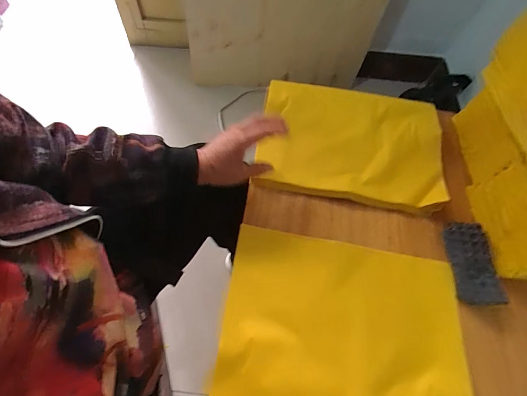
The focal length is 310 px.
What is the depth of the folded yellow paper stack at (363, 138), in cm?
51.4
